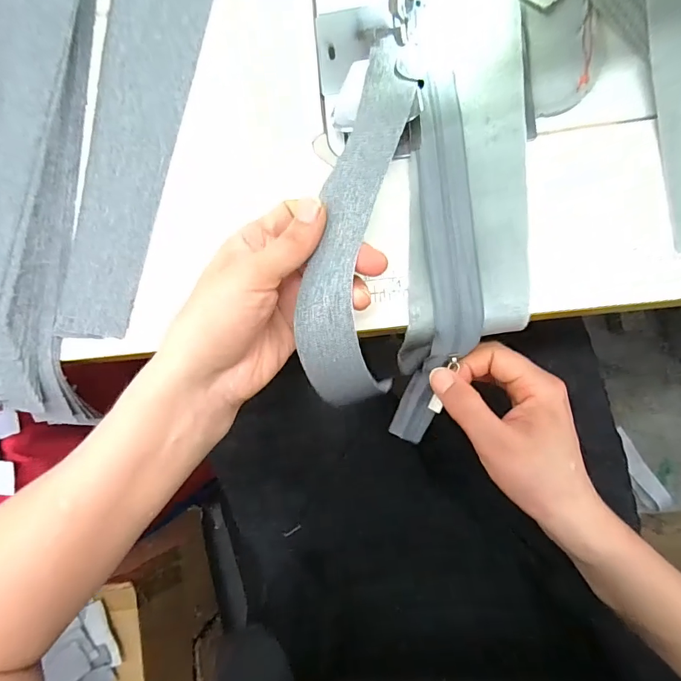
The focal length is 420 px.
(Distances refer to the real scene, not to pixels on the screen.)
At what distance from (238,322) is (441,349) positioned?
14.4 cm

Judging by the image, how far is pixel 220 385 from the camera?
0.733 ft

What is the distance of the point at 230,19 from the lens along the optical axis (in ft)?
1.060

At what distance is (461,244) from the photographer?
0.902ft

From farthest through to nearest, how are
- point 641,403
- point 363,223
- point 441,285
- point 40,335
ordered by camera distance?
point 641,403, point 40,335, point 441,285, point 363,223

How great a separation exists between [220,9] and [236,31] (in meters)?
0.020

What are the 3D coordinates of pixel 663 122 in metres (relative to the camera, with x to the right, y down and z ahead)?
(0.205, -0.138, 0.268)

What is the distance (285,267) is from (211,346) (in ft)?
0.183

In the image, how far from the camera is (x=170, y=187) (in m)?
0.317

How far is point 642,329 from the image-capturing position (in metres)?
0.877

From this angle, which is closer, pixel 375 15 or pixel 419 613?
pixel 375 15

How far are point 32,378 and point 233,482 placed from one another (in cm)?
22.5

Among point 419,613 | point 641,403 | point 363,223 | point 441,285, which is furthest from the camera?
point 641,403

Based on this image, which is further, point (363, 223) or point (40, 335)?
point (40, 335)

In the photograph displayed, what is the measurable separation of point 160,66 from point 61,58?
71 millimetres

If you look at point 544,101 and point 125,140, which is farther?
point 125,140

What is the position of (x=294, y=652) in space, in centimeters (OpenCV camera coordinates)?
(-3.5, 24.2, 32.7)

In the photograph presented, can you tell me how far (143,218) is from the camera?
0.308 meters

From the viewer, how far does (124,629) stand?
48.8cm

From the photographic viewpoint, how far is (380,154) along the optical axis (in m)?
0.247

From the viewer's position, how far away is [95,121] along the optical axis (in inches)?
12.71

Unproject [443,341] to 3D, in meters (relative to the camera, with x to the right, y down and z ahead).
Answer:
(0.069, 0.001, 0.282)

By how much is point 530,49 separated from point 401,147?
0.110 meters
